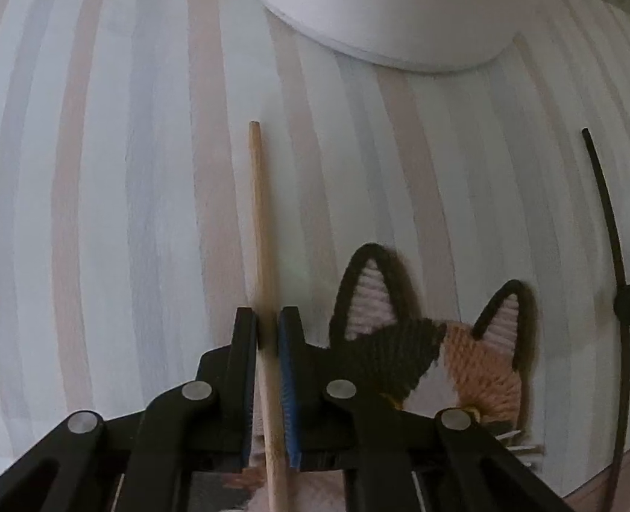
Input: Find a striped tablecloth. Give the pixel, then the depth in centimeters.
Output: (50,173), 12.5 centimeters
Input: Distance, point (152,231) to point (515,51), in centimeters?
Output: 20.7 centimeters
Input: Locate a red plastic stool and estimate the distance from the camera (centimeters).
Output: I can't tell, because I don't see any red plastic stool.
Input: Which of these two is further from the camera: point (292,67), point (261,428)?
Output: point (292,67)
Input: Quick one: depth of the light wooden chopstick, in centimeters?
Output: 13.3 centimeters
